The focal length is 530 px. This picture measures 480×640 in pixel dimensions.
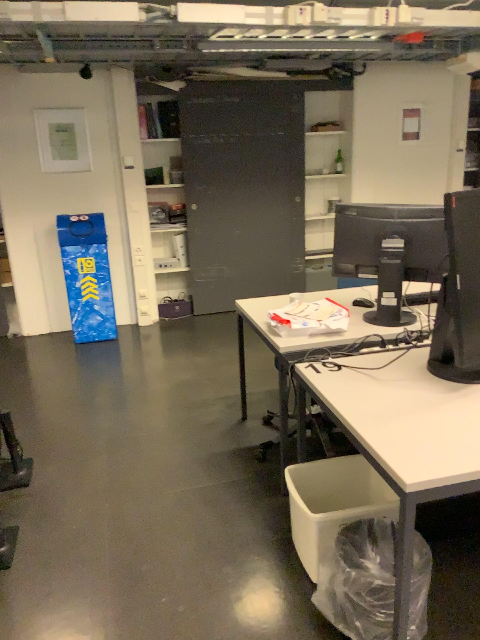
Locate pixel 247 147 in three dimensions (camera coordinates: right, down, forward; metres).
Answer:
(0.08, -1.53, 4.90)

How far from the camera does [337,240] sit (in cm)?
254

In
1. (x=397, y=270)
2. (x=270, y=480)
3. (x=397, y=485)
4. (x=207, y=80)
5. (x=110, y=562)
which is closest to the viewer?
(x=397, y=485)

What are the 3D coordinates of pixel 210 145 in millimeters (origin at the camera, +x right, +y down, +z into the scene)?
(-263, -1526, 4812)

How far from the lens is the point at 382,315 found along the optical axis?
247cm

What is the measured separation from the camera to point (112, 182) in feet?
15.3

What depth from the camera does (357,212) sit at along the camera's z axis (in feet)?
8.08

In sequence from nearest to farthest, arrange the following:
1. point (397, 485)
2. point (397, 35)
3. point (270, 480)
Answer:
point (397, 485)
point (270, 480)
point (397, 35)

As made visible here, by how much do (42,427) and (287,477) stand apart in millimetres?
1730

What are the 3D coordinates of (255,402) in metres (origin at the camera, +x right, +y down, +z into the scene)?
(0.10, 0.57, 3.39)

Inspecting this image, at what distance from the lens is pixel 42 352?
14.3 ft

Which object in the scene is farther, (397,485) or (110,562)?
(110,562)

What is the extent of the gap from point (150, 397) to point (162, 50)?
2.20 meters

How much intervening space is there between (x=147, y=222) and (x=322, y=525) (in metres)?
3.59

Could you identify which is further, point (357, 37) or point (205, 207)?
point (205, 207)

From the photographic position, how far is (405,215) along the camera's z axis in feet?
7.82

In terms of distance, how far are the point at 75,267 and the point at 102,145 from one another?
1.09 m

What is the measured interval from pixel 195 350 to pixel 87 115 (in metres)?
2.17

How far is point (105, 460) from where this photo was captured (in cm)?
277

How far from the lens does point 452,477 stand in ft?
4.24

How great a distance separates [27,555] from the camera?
2.13 m

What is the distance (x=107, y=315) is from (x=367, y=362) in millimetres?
2942

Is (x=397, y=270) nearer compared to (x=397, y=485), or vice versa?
(x=397, y=485)
